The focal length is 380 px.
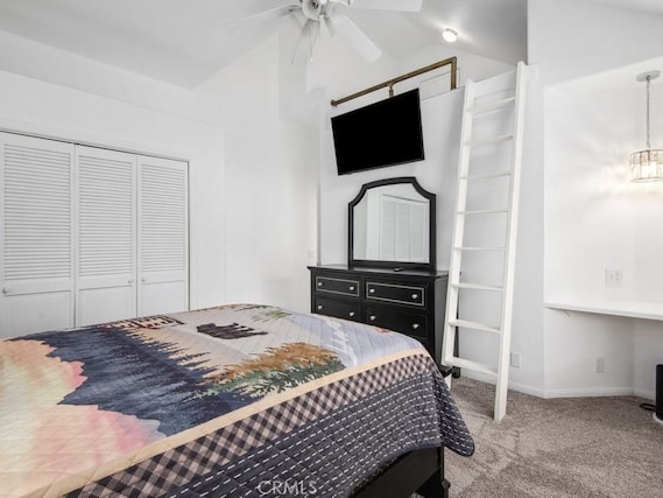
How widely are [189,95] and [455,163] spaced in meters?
2.63

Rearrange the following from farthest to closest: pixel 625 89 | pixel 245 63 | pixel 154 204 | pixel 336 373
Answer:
pixel 245 63 → pixel 154 204 → pixel 625 89 → pixel 336 373

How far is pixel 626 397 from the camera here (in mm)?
2639

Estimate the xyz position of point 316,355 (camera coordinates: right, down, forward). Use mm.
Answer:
(-50, 362, 1316)

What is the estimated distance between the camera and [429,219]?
3247mm

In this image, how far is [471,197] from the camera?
9.98 feet

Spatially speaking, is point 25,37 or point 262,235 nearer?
point 25,37

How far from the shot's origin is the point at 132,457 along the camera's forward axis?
77 centimetres

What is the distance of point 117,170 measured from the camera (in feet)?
10.9

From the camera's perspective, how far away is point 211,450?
2.85ft

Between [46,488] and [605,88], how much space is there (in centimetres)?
344

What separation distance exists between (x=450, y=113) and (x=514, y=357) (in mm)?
2010

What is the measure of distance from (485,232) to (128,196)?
2.99m

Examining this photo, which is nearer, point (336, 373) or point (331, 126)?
point (336, 373)

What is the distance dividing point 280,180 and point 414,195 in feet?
6.20

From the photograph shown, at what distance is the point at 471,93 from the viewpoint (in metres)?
2.92

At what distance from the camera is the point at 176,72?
3.46 meters

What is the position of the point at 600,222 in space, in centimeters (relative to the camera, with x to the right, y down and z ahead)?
(195, -19, 270)

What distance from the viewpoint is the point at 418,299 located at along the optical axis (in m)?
2.91

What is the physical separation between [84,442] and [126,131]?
3.18 metres

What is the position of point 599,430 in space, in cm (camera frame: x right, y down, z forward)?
(155, 105, 215)

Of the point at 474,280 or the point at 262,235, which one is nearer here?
the point at 474,280

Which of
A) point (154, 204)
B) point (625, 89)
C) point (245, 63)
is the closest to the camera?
point (625, 89)
